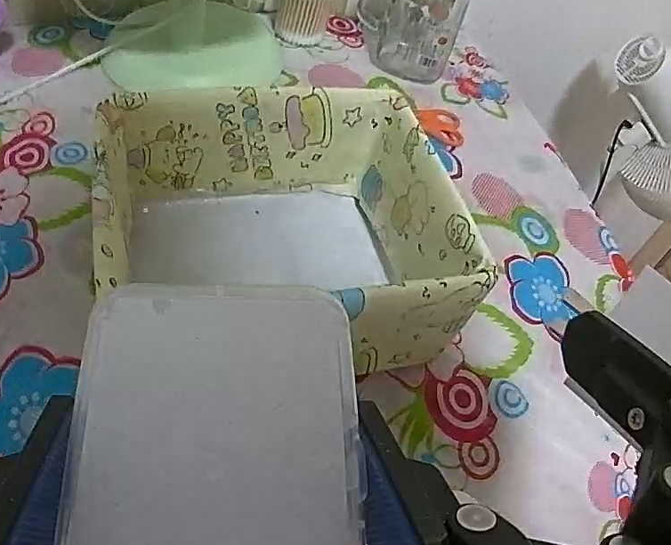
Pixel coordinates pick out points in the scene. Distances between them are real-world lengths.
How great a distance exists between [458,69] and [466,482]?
0.451m

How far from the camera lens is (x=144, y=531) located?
0.085 meters

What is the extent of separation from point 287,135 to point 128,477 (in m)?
0.286

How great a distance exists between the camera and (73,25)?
0.485 m

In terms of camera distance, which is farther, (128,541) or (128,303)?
(128,303)

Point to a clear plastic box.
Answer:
(214, 479)

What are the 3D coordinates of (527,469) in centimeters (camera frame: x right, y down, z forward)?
(13.0, 12.5, 32.5)

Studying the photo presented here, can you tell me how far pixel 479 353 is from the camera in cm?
36.7

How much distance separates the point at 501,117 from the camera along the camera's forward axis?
1.802 ft

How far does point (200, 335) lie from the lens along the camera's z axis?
0.108 metres

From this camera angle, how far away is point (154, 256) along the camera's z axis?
0.335 m

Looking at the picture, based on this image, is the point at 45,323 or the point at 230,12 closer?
the point at 45,323

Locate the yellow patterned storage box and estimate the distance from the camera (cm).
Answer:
[433, 214], 31.8 cm

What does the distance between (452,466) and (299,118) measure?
23.5 centimetres

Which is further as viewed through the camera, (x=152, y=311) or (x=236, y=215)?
(x=236, y=215)

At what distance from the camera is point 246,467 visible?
9.5 centimetres

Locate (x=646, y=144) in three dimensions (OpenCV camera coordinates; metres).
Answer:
(0.499, -0.190, 0.744)

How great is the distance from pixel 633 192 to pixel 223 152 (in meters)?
0.714

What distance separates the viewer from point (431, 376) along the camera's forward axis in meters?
0.348
